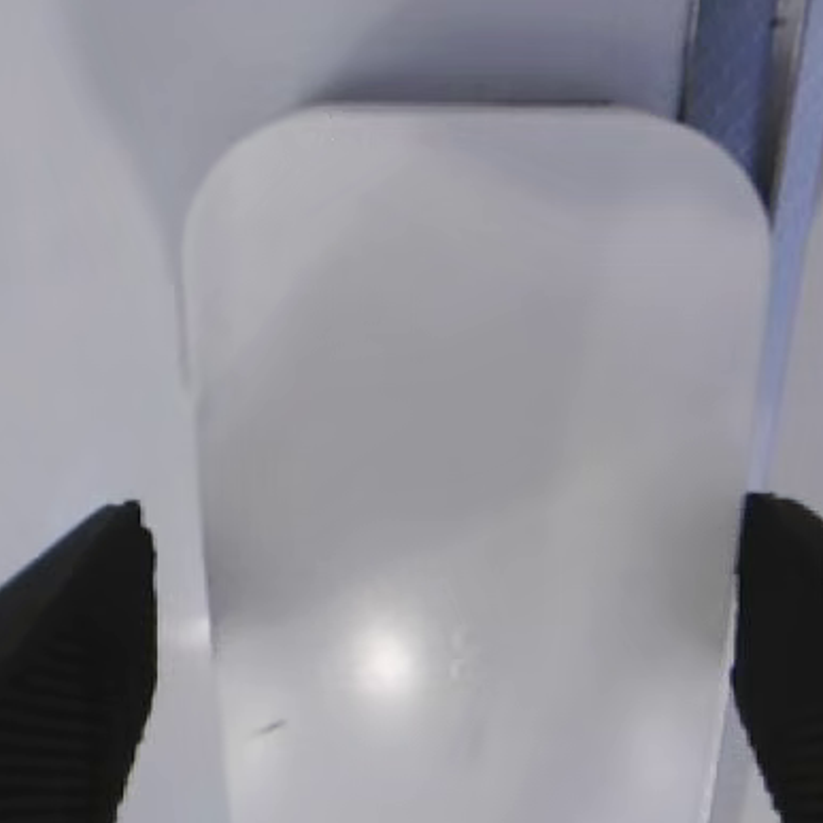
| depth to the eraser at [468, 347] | 0.117 metres. |
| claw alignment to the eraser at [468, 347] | Right 0.003 metres, up 0.025 metres. |
